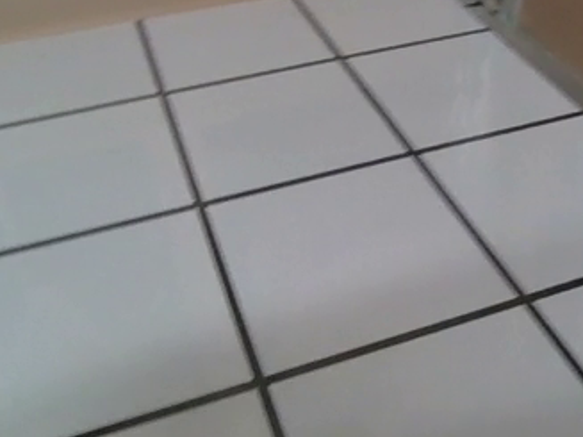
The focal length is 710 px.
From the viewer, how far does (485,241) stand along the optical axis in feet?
0.905

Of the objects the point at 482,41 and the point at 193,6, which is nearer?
the point at 482,41

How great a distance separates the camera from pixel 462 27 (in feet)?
1.380

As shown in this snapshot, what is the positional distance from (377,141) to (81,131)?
147 millimetres

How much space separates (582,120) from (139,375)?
0.782ft

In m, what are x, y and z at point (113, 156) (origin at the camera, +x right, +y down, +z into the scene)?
(-0.083, -0.029, 0.342)

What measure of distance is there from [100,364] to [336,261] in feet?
0.306

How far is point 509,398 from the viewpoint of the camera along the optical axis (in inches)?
8.58

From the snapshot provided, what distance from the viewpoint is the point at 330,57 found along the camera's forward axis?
1.320 feet

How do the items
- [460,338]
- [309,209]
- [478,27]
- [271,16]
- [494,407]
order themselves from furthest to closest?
[271,16]
[478,27]
[309,209]
[460,338]
[494,407]

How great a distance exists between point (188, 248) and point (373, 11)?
0.233 metres

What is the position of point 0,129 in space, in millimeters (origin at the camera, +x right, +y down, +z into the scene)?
(-144, -44, 370)

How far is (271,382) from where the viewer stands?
23.3 cm

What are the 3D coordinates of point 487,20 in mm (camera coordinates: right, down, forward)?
(123, -124, 437)

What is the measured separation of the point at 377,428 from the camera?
21.5 cm

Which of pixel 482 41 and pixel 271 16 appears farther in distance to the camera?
pixel 271 16

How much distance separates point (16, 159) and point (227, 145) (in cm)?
9.9

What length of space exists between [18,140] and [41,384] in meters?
0.158

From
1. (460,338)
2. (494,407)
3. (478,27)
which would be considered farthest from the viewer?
(478,27)

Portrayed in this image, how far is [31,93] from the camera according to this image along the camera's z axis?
39.4 cm

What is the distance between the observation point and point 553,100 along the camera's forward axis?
13.83 inches

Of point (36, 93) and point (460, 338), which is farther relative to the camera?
point (36, 93)

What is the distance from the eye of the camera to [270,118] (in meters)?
0.357
